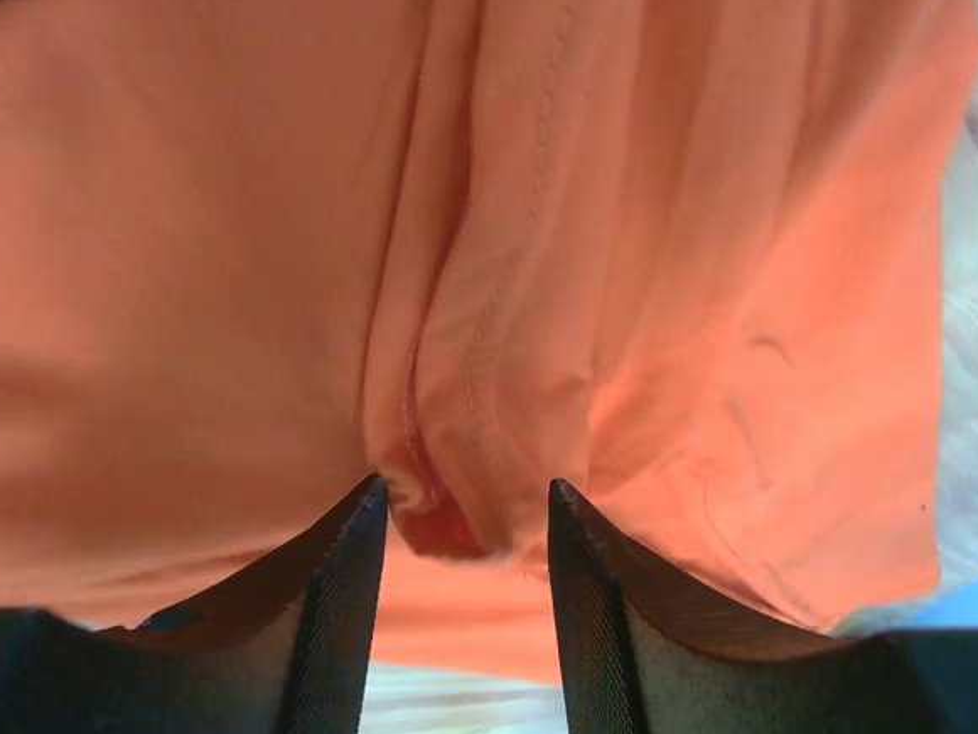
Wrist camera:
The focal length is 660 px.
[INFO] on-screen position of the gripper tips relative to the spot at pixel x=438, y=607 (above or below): above
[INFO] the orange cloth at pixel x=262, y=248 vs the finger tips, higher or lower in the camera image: higher
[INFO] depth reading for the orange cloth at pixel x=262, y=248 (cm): 10.9
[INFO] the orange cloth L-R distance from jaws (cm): 3.3 left
